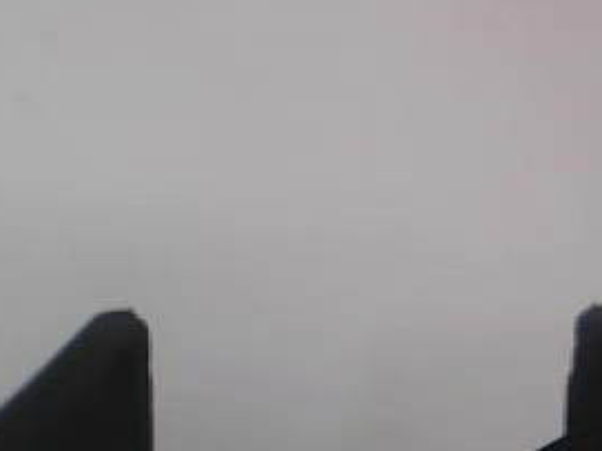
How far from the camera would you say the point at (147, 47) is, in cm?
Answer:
36.1 cm
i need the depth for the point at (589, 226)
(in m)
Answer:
0.382 m
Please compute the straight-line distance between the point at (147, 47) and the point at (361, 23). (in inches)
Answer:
2.9 in
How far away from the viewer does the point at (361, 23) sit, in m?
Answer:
0.370 m
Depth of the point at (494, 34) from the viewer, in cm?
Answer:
37.6 cm
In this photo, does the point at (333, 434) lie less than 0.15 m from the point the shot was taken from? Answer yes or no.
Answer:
No
